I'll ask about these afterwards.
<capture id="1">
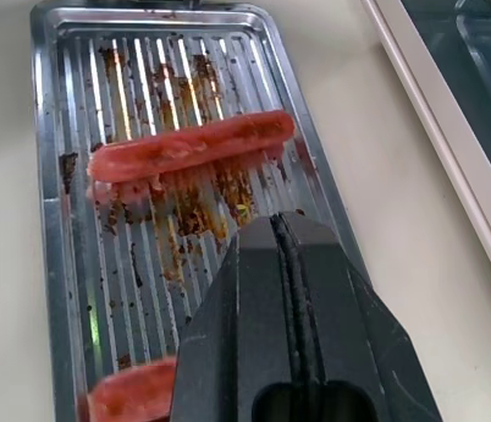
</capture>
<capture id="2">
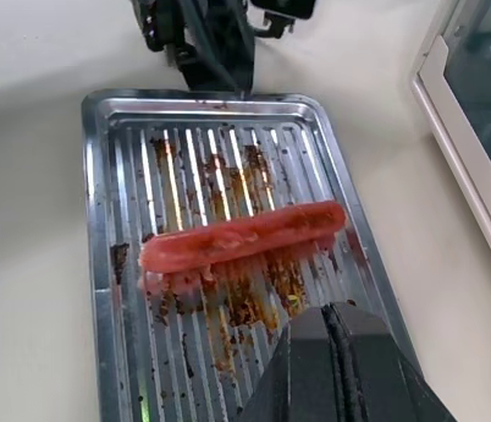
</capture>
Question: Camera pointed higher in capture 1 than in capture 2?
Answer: no

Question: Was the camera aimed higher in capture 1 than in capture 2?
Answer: no

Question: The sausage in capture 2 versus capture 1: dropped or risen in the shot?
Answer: dropped

